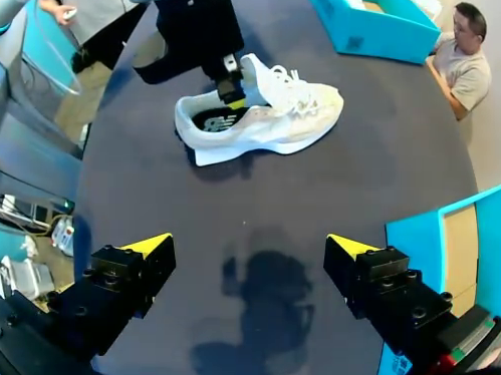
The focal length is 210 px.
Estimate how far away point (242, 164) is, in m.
0.365
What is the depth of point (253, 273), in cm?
29.9
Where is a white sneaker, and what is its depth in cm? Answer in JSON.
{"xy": [301, 112], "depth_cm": 30.9}
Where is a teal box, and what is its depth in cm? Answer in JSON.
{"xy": [402, 34], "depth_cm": 35.0}
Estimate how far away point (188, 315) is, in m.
0.277
